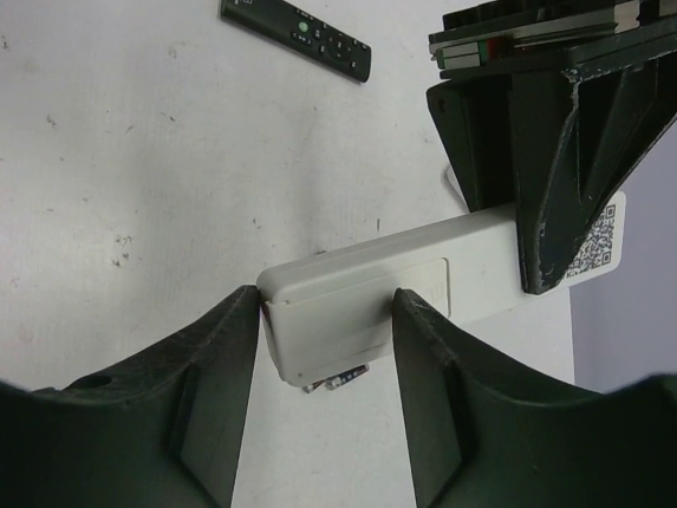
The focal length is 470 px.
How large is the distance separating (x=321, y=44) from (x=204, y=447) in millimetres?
397

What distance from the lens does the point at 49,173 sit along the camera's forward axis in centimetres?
28.9

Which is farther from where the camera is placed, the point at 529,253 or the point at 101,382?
the point at 529,253

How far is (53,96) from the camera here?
0.295 metres

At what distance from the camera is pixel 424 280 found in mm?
152

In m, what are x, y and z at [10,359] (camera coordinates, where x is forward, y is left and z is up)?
(0.268, 0.191, -0.062)

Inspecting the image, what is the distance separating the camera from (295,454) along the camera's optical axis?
0.370m

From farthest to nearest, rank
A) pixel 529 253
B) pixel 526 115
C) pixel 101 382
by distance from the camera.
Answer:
pixel 529 253, pixel 526 115, pixel 101 382

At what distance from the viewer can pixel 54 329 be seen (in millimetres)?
282

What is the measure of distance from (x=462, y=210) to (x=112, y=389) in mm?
496

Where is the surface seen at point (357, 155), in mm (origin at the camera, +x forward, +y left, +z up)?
(445, -18, 95)

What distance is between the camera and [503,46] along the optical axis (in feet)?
0.484

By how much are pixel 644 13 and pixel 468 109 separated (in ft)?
0.191

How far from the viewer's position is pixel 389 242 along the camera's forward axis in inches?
6.01

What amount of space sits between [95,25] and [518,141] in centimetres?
30.8

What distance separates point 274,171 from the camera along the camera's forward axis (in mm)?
388

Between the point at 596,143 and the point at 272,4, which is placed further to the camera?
the point at 272,4

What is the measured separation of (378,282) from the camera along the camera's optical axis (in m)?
0.145

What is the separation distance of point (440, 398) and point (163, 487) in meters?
0.051

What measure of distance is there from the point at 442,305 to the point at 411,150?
0.360 meters

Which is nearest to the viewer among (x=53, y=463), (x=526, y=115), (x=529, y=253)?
(x=53, y=463)

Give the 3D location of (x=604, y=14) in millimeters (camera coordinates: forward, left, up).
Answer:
(117, -68, 61)

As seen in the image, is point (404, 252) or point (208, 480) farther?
point (404, 252)
